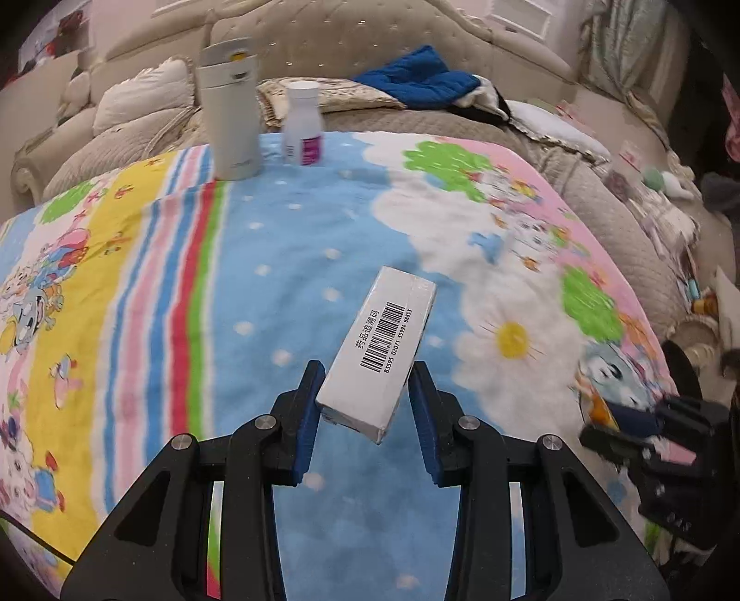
As the crow flies, point (521,297) to the tall white flask located at (231,111) is 33.0cm.
As the crow flies, the blue cloth located at (416,79) to point (241,165) is 115.0cm.
As the crow flies, the barcode located at (382,352) to the cartoon-print blanket located at (278,259) is 13.8cm.
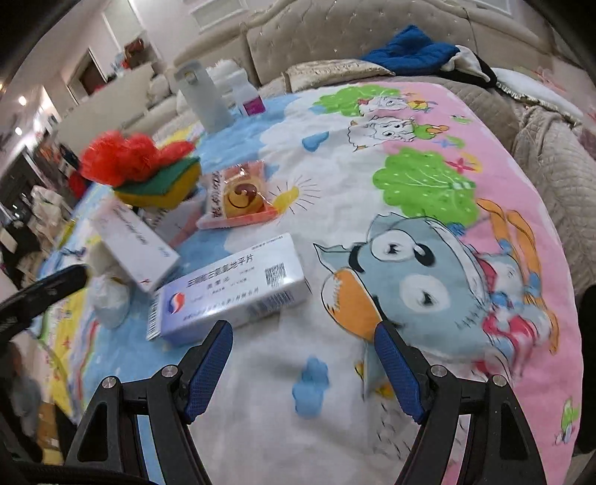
As the crow flies, the wrapped swirl pastry located at (238,198) to the blue-and-white medicine box located at (231,287) is 8.9cm.
As the crow flies, point (331,418) to the upright grey cylindrical container located at (203,99) is 49.7cm.
As the crow flies, the green-and-yellow sponge located at (164,190) to the long white box located at (134,246) is 5.8cm.
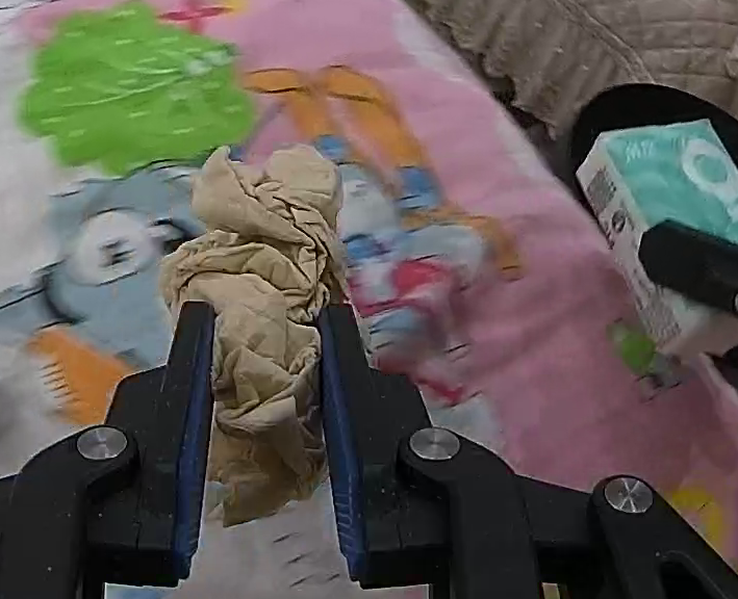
As the crow flies, point (247,477) to the crumpled tan paper wad located at (258,284) is 4.2cm.
As the crow flies, the mint-green plastic tissue pack located at (669,211) to the round black bin located at (637,105) is 23.0cm.
As the crow flies, point (25,315) to point (68,36) is 13.3cm.
